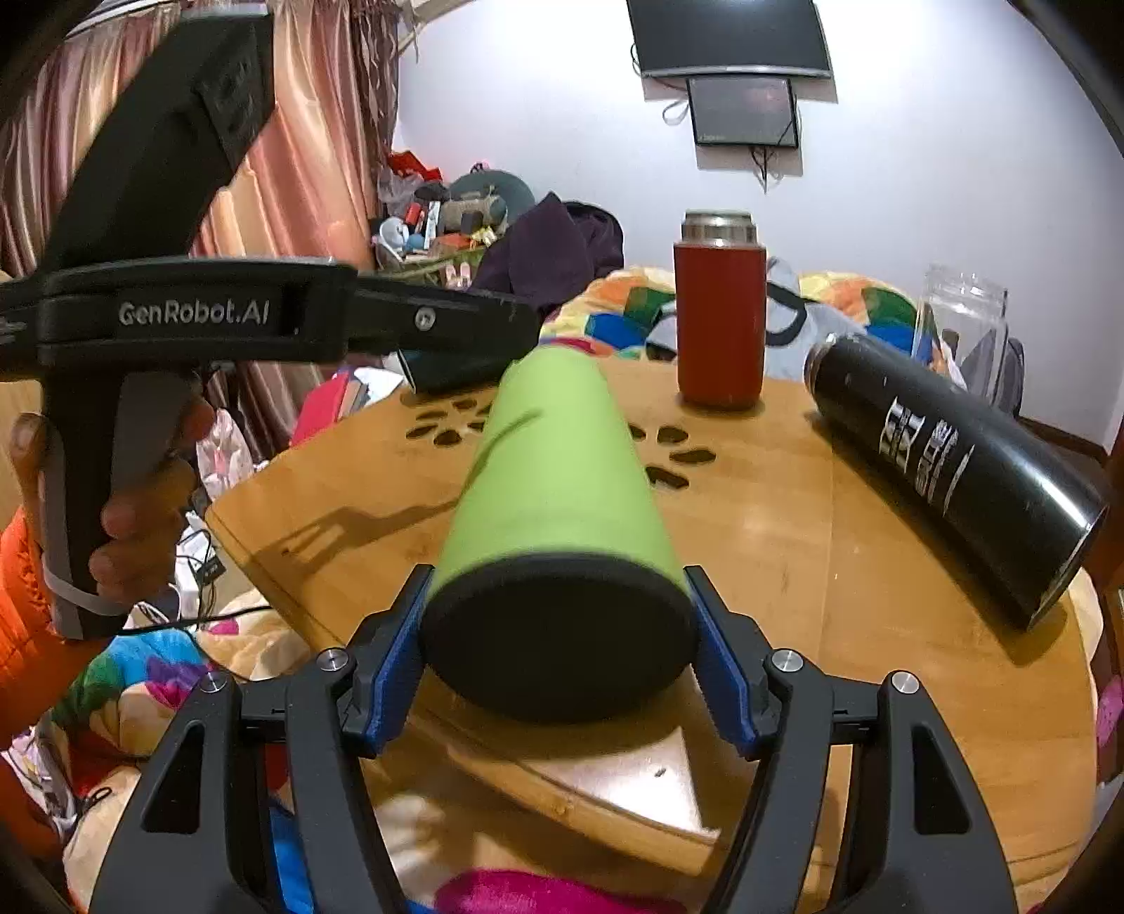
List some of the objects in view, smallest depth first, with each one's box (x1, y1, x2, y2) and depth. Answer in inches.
red bottle: [674, 212, 766, 410]; 8.7 in
colorful blanket: [540, 266, 916, 359]; 31.4 in
red book: [290, 371, 351, 446]; 32.2 in
dark purple cloth: [472, 193, 624, 316]; 37.4 in

